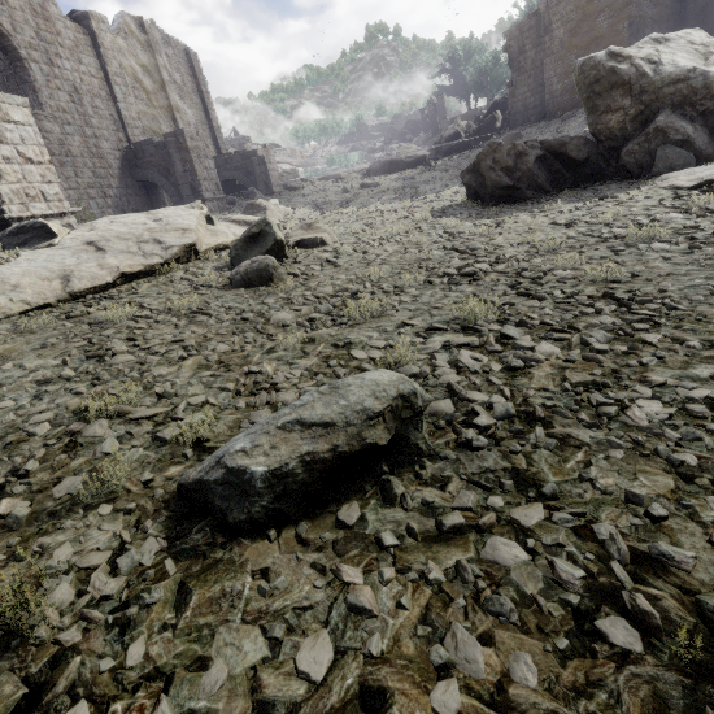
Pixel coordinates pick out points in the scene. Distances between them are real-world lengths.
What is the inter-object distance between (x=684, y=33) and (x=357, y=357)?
54.0ft

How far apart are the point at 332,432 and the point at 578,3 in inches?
1284

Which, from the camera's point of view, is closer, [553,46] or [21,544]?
[21,544]

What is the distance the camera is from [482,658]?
1305 mm

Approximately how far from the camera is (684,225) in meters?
6.07

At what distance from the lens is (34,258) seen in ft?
23.3

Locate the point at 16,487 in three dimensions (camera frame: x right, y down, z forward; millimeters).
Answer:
(-1907, 724, 2328)

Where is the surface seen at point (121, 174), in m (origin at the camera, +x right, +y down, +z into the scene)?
(-10.79, -8.39, 18.52)

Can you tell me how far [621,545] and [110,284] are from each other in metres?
7.33

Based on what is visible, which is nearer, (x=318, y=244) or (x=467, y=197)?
(x=318, y=244)

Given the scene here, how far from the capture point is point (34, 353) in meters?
4.35

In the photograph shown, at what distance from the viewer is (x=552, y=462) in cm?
207

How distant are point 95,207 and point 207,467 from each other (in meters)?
19.1

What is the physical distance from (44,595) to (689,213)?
894cm

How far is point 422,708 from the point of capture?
1.22m

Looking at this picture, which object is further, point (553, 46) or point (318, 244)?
point (553, 46)

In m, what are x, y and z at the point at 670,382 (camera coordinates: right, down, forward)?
(1.90, 0.15, 2.56)

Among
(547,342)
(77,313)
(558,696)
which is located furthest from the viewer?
(77,313)

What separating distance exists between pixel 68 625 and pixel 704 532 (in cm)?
238

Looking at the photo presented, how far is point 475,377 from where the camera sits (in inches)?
118

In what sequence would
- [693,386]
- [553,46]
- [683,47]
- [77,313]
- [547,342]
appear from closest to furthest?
[693,386] → [547,342] → [77,313] → [683,47] → [553,46]

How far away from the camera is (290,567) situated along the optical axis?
5.58ft

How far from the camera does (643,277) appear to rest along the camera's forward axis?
454 centimetres
